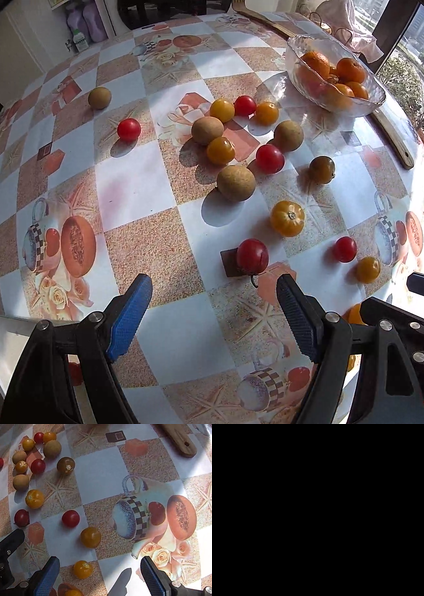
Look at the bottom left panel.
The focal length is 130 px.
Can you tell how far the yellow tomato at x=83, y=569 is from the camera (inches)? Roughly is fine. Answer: approx. 5 in
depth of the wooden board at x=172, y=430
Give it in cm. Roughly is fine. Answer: approx. 14 cm
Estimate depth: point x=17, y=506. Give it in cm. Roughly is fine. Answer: approx. 17 cm
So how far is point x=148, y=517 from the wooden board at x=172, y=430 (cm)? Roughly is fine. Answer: approx. 13 cm
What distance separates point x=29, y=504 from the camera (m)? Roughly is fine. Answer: approx. 0.14 m
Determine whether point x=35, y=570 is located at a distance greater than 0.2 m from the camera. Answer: no
